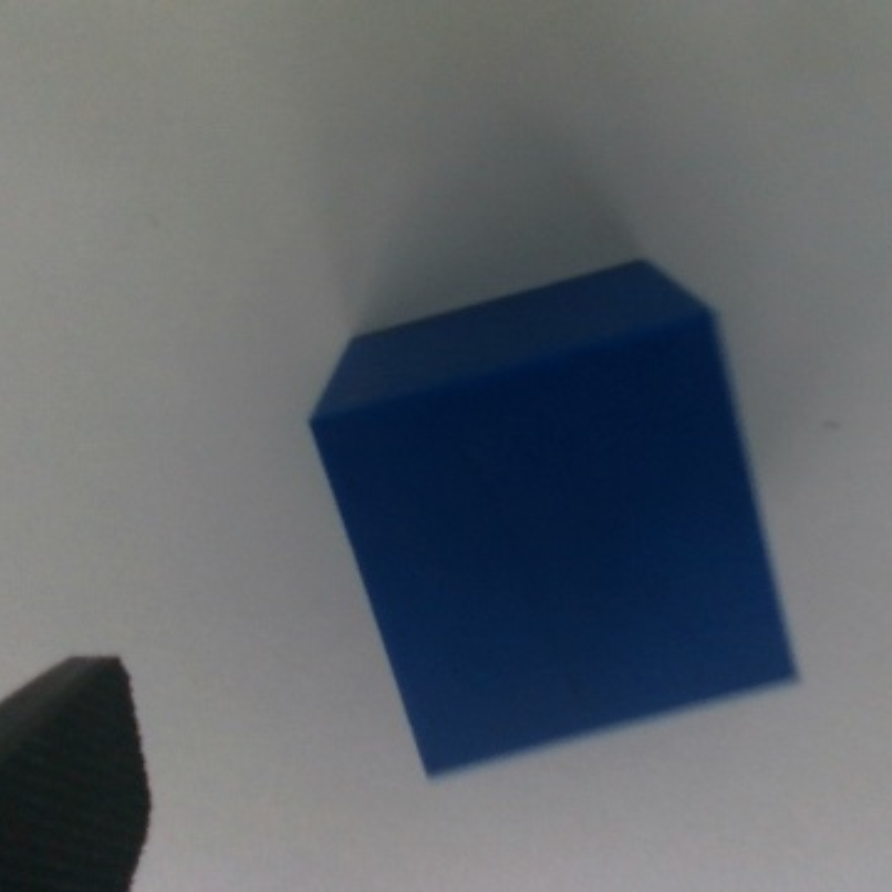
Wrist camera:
jaw tips to the blue cube at [556, 538] forward along the approach axis:
1.0 in
